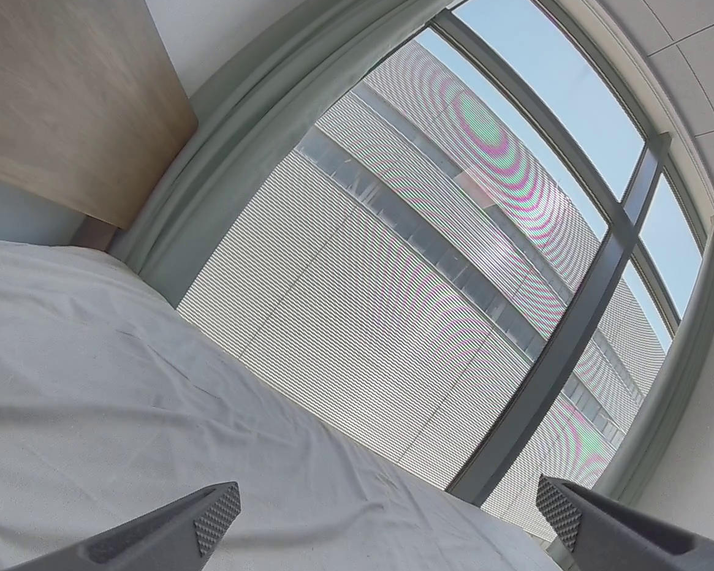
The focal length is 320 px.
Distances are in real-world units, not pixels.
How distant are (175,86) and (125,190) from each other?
0.293 m

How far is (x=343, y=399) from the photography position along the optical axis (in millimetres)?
1102

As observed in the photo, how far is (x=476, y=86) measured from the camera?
1308mm

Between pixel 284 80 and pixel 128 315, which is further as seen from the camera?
pixel 284 80

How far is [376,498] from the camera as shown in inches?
23.73

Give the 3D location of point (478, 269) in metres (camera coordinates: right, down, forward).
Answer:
(0.497, -0.074, 1.257)

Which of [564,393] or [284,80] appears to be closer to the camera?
[284,80]

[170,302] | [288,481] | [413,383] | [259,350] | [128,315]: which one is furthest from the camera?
[413,383]

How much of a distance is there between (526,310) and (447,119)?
90.5 centimetres

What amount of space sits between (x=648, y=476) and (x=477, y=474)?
1.216m

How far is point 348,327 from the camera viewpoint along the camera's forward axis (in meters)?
1.114

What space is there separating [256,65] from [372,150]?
503mm

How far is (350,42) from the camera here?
0.939m

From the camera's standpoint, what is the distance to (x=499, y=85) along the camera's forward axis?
1.318 meters

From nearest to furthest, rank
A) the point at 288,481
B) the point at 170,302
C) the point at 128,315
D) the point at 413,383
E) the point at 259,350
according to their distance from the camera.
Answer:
1. the point at 288,481
2. the point at 128,315
3. the point at 170,302
4. the point at 259,350
5. the point at 413,383

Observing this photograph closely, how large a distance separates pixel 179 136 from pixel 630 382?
2.325m

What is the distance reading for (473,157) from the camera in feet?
4.197

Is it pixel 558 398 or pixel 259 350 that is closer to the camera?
pixel 259 350

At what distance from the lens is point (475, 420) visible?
1.242 meters

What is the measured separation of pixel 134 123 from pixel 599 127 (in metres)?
2.201

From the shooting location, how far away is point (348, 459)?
2.410 feet

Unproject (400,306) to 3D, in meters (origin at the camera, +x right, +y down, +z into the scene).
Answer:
(0.160, 0.074, 1.165)

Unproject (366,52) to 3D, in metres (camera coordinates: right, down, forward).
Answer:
(0.021, -0.791, 0.962)
